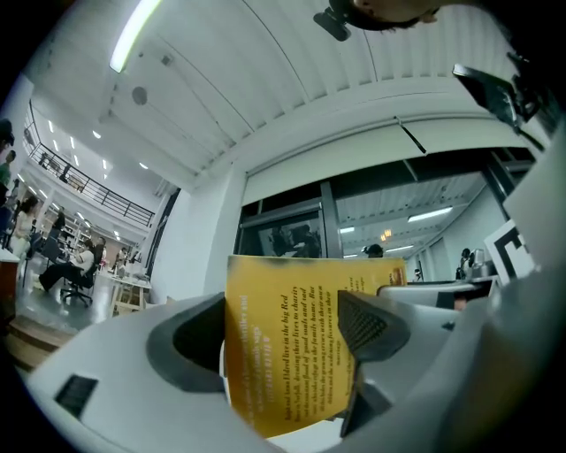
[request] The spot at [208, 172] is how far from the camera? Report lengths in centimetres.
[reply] Around 176.6cm
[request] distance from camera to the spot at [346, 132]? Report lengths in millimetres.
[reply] Around 1008mm
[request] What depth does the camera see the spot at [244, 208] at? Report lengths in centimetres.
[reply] Around 144.3cm
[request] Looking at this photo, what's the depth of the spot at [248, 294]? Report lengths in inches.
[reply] Around 2.9in
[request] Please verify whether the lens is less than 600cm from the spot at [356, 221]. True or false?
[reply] True
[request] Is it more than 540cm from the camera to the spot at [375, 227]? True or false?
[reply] False
